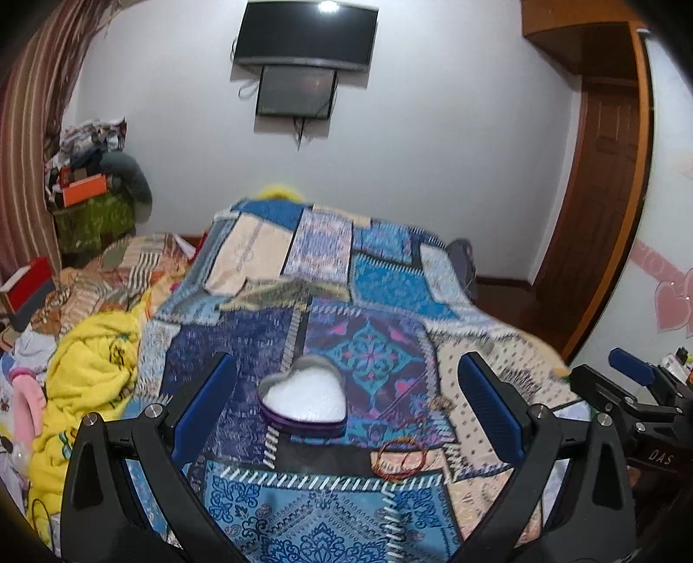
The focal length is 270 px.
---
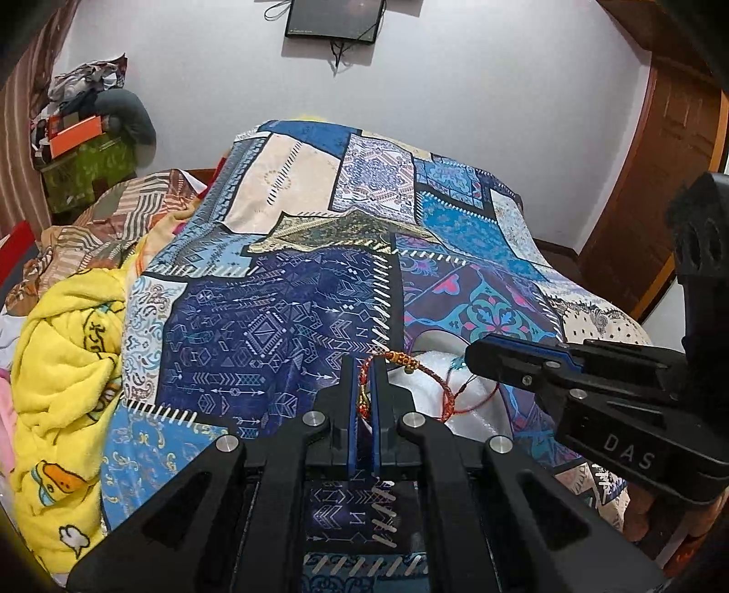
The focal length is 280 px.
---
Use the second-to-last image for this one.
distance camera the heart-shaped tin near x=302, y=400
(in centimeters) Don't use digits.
Twenty-six centimetres

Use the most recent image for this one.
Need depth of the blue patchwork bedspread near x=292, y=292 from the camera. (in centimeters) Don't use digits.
Twenty-two centimetres

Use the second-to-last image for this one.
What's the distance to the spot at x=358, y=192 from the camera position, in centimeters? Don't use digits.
One hundred fifty centimetres

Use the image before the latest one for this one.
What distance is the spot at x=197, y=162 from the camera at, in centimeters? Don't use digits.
One hundred twenty-seven centimetres

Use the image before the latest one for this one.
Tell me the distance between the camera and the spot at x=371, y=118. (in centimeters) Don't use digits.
One hundred twenty-nine centimetres

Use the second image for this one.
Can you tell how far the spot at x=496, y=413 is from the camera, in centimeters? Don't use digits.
Sixteen centimetres

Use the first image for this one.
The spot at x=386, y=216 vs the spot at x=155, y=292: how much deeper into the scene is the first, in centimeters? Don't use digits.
One hundred ten centimetres

